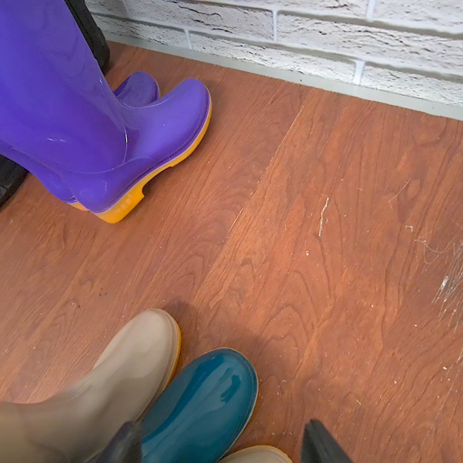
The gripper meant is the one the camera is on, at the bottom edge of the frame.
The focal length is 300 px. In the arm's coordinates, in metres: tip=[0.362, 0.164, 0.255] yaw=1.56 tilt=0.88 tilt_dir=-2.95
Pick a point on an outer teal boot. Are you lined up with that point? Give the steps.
Outer teal boot: pixel (197, 419)
Where the gripper would land if lowered straight down: (279, 413)
Gap right in the image ≈ -0.072 m
Gap up in the image ≈ -0.005 m
Image right, in the arm's axes = (cos(yaw), sin(yaw)) = (cos(1.56), sin(1.56)) = (0.011, 1.000)
Image up, in the arm's axes = (-sin(yaw), cos(yaw)) = (-1.000, 0.011)
Move = gap right × image right + gap up × image up = -0.072 × (0.011, 1.000) + (-0.005) × (-1.000, 0.011) = (0.004, -0.072) m
New position = tip + move = (0.362, 0.164) + (0.004, -0.072) = (0.366, 0.092) m
Distance to move = √(0.004² + (-0.072)²) = 0.072 m
Lined up (within 0.02 m)? 0.072 ≥ 0.02, so no
